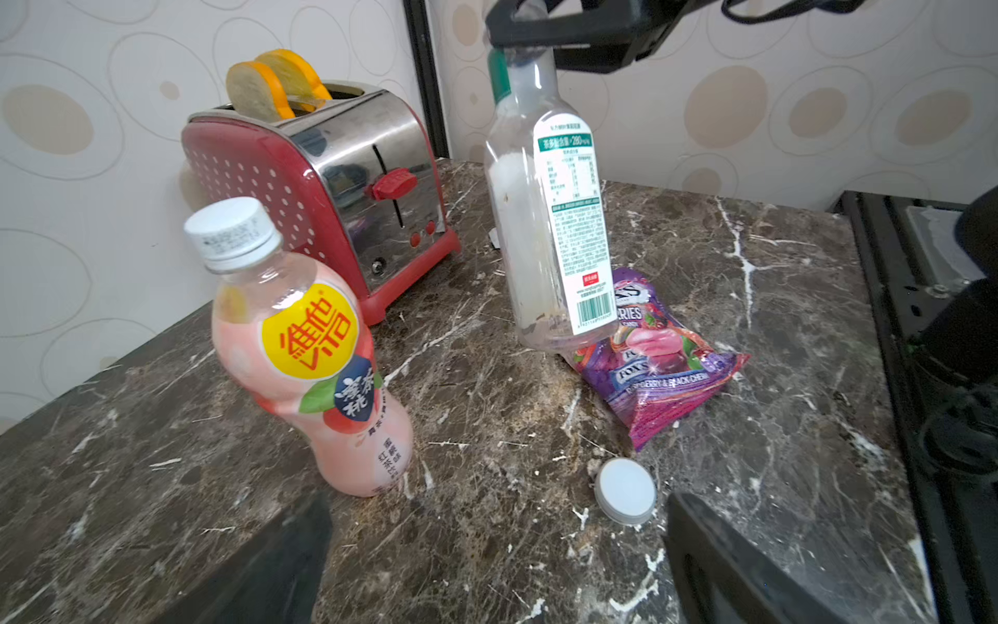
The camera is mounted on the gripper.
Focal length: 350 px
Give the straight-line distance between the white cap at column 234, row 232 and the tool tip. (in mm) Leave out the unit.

141

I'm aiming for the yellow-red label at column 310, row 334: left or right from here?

left

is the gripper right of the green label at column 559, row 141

No

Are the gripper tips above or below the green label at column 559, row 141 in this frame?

Below

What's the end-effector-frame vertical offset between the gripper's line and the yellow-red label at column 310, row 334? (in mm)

5 up

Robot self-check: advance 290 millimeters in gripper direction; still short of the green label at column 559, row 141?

No

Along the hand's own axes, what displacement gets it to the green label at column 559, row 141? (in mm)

37 right, 79 up, 157 forward

